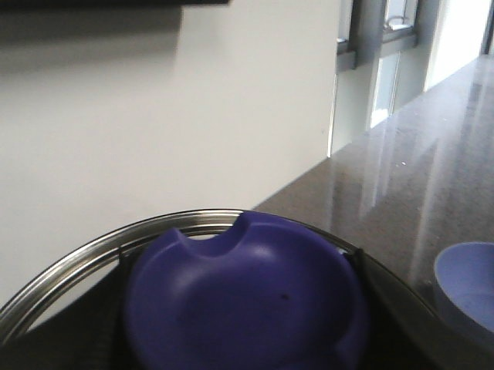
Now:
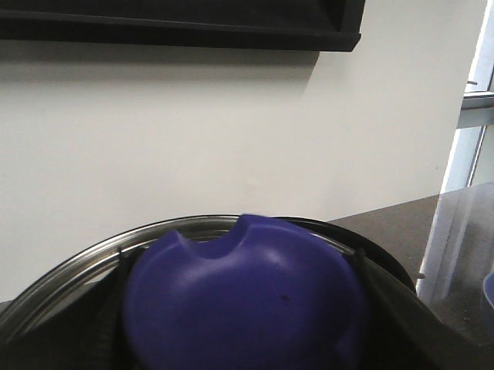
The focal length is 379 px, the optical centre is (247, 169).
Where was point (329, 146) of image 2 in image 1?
[216, 133]
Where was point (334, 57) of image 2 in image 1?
[202, 17]
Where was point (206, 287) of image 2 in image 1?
moved
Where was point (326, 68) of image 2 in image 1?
[194, 32]
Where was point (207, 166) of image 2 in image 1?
[48, 205]
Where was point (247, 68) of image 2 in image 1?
[80, 42]
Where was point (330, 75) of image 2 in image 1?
[203, 40]
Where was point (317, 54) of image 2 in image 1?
[181, 12]
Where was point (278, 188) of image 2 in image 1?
[163, 203]
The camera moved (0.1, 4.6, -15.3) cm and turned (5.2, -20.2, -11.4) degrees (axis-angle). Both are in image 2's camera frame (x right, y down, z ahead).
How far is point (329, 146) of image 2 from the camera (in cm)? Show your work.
Same point in image 1: (216, 133)
Lens distortion: small
Corrected for the turn = (216, 133) rotated by (-5.2, 20.2, 11.4) degrees = (356, 175)
Shift in y = 175 − 146 = 29 px
Pixels from centre = 175 − 169 = 6 px
Depth = (focal length × move down − pixels from centre × move ahead) ÷ shift = (379 × 4.6 − 6 × (-15.3)) ÷ 29 = (1743.4 − (-91.8)) ÷ 29 = 1835.2 ÷ 29 = 63.3 cm
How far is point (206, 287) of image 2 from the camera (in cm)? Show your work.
Same point in image 1: it moved, so can't triangulate
Depth ≈ 8.9 cm
